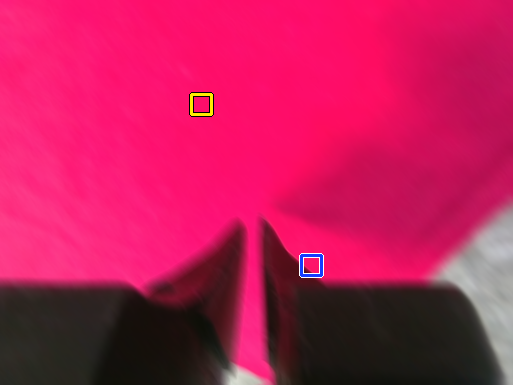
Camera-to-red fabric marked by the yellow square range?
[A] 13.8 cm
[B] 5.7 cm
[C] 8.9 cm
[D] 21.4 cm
A
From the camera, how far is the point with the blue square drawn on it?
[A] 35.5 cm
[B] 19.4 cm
B
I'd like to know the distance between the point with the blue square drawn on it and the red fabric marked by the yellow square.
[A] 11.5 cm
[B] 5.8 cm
A
